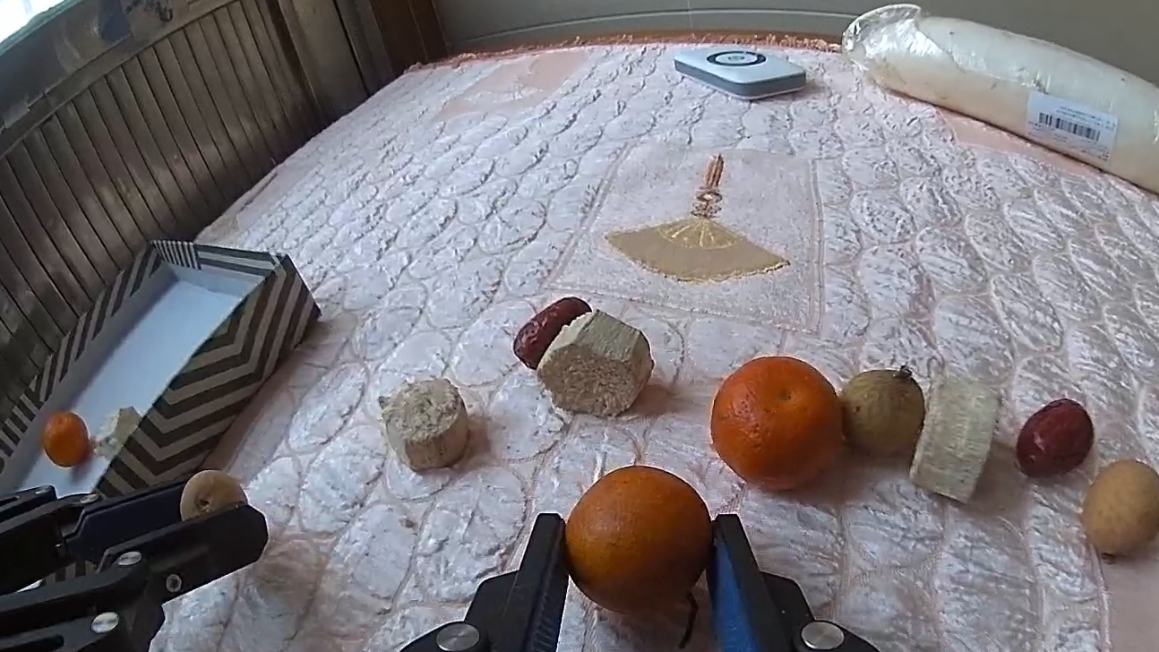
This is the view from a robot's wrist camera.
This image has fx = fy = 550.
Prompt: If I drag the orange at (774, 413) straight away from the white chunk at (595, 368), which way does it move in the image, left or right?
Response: right

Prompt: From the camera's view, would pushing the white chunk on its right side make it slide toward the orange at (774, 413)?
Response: no

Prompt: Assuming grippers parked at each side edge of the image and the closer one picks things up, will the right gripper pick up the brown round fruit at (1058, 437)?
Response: yes

